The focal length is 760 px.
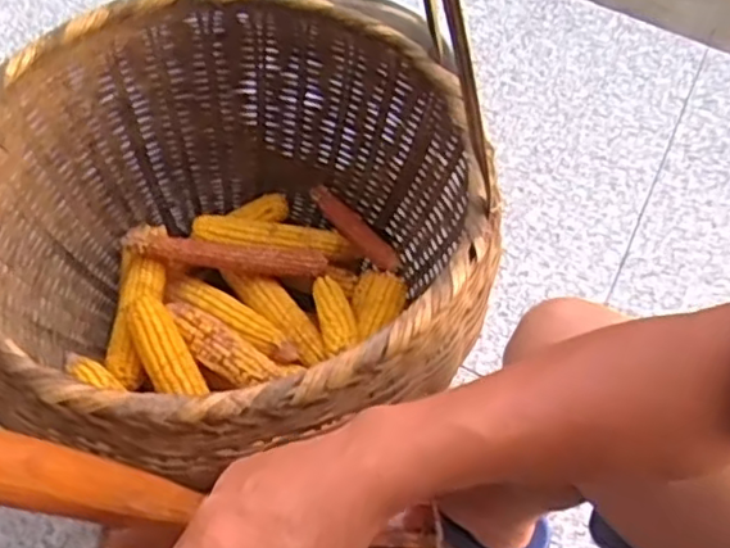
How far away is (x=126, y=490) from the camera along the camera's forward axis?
1.575 feet

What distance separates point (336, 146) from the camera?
3.286 ft

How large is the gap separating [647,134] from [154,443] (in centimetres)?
98.3

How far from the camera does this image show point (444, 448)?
1.269 feet

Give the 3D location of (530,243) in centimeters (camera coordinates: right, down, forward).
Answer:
(24.2, -4.6, 110.9)

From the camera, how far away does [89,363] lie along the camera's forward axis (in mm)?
856

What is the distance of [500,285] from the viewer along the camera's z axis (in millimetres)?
1072

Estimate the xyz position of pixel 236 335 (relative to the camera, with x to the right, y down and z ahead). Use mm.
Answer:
(-149, 71, 881)

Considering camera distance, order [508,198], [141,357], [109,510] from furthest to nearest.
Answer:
[508,198] → [141,357] → [109,510]

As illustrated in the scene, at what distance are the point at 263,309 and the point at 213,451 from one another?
386mm

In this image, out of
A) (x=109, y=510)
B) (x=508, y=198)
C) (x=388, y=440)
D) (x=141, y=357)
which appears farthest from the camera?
(x=508, y=198)

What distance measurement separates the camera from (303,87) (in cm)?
95.6

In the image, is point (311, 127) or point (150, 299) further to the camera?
point (311, 127)

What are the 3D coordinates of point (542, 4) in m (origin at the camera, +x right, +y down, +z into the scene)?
(0.333, -0.507, 1.401)

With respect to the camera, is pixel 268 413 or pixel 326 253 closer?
pixel 268 413

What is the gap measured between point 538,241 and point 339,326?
37.8 cm

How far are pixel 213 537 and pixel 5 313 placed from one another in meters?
0.55

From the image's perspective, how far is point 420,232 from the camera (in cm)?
94.6

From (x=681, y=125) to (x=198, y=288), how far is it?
83.6cm

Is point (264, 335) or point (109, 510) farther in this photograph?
point (264, 335)

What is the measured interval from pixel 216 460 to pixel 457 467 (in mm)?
247

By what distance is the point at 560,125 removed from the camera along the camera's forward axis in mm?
1233

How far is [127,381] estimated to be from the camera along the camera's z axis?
873 mm
